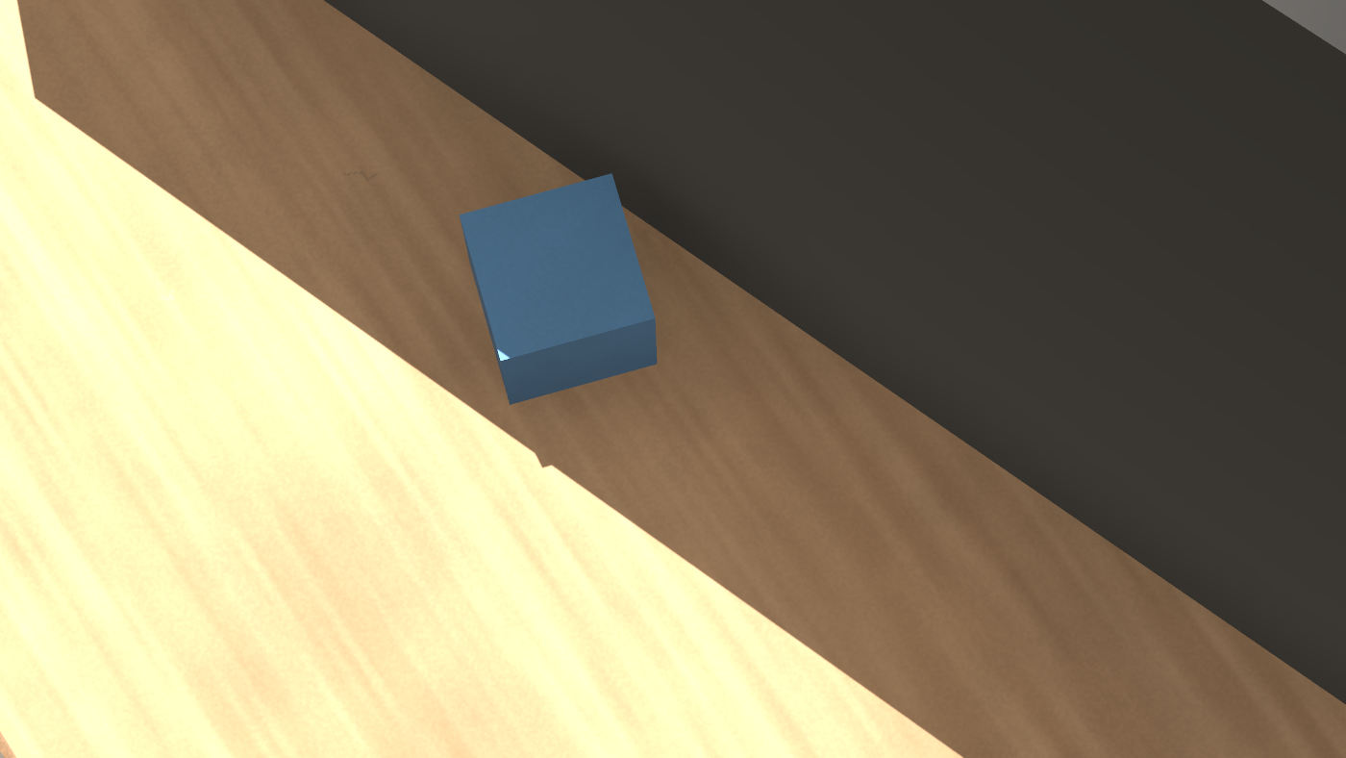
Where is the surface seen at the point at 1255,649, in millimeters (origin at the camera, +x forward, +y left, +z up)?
(536, -102, -47)

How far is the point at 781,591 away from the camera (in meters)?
0.54

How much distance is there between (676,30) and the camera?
461 millimetres

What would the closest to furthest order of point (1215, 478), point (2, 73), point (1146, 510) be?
point (1215, 478) → point (1146, 510) → point (2, 73)

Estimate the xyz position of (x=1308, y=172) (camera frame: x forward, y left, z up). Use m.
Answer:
(0.362, -0.075, 0.024)

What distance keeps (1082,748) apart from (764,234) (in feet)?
0.35

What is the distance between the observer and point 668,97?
0.49 metres

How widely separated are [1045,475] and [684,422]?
0.07 meters

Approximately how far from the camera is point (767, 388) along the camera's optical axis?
55.0cm

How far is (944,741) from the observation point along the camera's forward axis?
53.2cm

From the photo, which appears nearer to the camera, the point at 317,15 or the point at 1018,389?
the point at 1018,389

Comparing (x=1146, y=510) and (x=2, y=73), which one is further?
(x=2, y=73)

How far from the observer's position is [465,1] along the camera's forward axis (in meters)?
0.52

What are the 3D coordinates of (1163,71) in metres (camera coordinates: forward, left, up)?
(0.364, -0.058, 0.037)

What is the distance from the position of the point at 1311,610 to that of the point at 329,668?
169 mm

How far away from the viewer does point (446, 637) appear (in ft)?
1.76

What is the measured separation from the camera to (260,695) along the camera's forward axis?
535 millimetres

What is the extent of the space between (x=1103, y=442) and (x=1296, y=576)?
1.47 inches

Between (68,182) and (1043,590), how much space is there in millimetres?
192

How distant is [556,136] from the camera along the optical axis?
54.9 cm

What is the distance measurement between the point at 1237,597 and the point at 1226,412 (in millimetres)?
81

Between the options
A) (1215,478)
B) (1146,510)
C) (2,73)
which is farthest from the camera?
(2,73)
